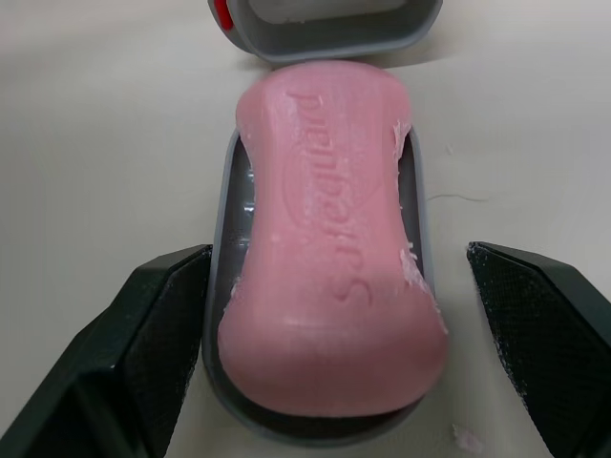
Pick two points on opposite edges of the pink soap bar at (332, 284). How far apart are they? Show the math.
True size ≈ 8.2 cm
Endpoints: (332, 62), (332, 416)
Size in pixels = 416 - 62 = 354 px
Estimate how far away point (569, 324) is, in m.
0.062
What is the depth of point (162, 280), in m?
0.071
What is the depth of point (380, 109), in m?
0.090
